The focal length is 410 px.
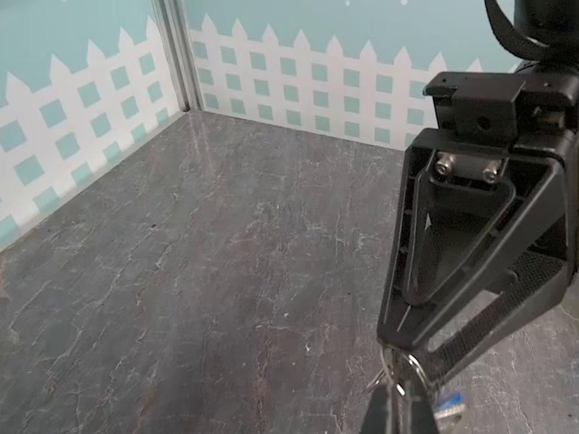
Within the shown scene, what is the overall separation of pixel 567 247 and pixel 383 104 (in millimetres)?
599

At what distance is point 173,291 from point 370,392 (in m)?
0.250

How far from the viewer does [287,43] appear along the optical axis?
721 millimetres

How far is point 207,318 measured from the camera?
0.493 metres

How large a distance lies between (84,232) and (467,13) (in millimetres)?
598

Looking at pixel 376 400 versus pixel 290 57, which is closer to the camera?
pixel 376 400

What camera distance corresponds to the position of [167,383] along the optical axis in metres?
0.447

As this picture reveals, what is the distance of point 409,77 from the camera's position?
0.652m

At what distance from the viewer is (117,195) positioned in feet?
2.188

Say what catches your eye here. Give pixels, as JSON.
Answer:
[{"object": "ring", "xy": [417, 370]}]

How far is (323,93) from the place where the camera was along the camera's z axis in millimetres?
748

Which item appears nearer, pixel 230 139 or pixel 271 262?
pixel 271 262

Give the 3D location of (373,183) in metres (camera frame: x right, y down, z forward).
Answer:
(0.134, -0.050, 0.629)

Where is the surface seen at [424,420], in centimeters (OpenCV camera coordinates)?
(2.6, 3.7, 7.9)

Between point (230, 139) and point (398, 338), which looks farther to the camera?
point (230, 139)

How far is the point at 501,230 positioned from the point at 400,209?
4.0 centimetres

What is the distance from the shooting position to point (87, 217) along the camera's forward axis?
0.637 m

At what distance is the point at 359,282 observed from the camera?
0.498 m
